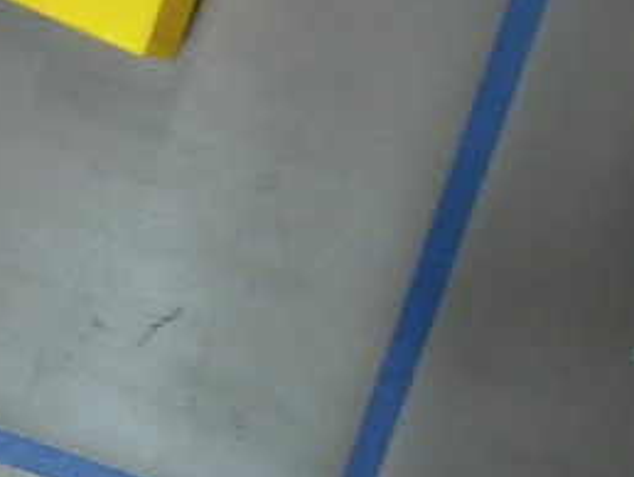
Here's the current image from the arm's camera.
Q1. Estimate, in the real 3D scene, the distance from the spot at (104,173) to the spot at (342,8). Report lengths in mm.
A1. 82 mm

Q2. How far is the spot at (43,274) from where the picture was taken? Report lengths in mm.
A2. 341 mm

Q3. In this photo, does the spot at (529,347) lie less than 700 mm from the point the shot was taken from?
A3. yes

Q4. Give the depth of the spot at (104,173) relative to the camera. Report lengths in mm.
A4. 336 mm

